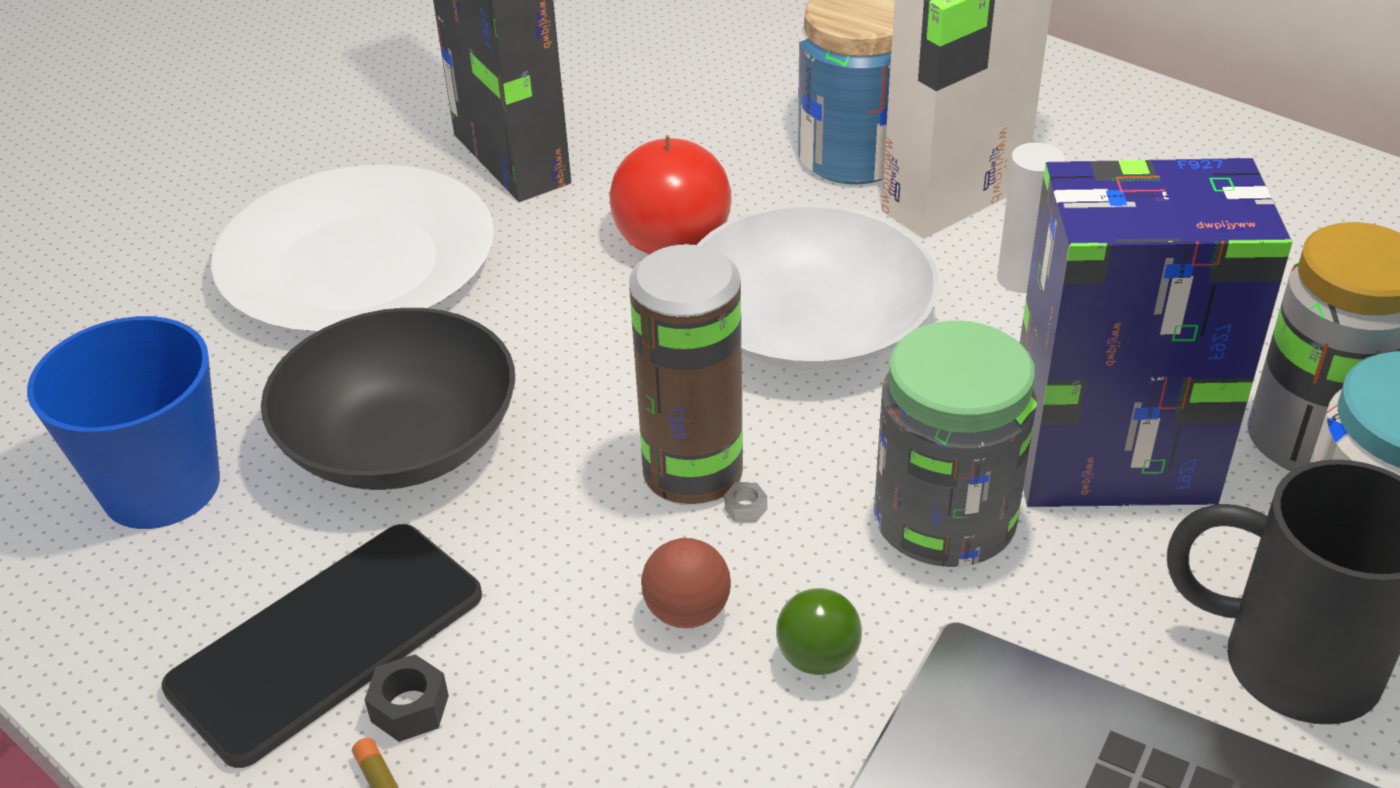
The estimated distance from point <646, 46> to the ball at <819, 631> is 603 mm.
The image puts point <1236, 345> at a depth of 717 mm.
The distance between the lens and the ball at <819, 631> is 689 mm.
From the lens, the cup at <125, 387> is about 814 mm away.
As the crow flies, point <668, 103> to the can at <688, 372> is 413 mm.
